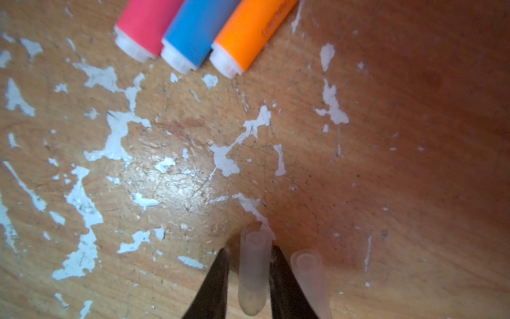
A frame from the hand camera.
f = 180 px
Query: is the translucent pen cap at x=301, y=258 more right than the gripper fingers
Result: Yes
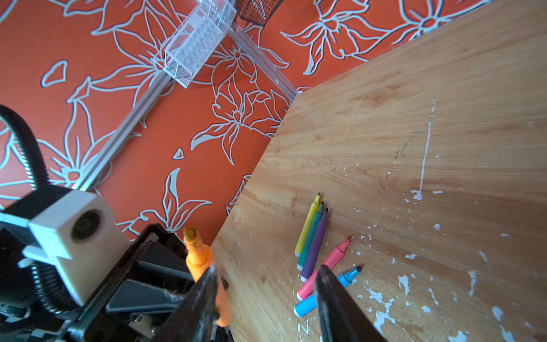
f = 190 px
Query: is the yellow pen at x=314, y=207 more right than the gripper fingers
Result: Yes
